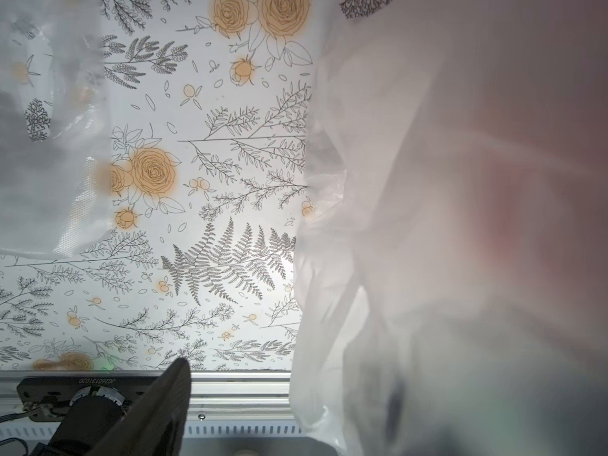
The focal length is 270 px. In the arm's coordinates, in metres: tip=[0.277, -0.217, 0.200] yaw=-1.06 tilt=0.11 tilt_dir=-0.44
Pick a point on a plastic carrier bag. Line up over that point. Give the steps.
Plastic carrier bag: pixel (2, 145)
Spot straight below the gripper: (258, 195)
Error right in the picture ≈ -0.226 m
Error up in the picture ≈ 0.049 m
Picture right, in the arm's axes = (cos(yaw), sin(yaw)) = (cos(-1.06), sin(-1.06)) = (0.489, -0.872)
Picture up, in the arm's axes = (-sin(yaw), cos(yaw)) = (0.872, 0.489)
Move = error right × picture right + error up × picture up = -0.226 × (0.489, -0.872) + 0.049 × (0.872, 0.489) = (-0.068, 0.221) m
Goal = tip + move = (0.277, -0.217) + (-0.068, 0.221) = (0.209, 0.004) m
Distance to move = √((-0.068)² + 0.221²) = 0.231 m
Lined up already (within 0.02 m)? 0.231 ≥ 0.02, so no
